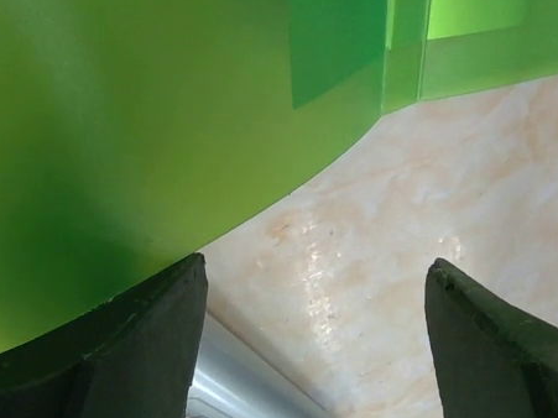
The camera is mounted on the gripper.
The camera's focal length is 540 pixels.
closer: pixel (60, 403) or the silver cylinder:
pixel (60, 403)
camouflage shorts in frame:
nope
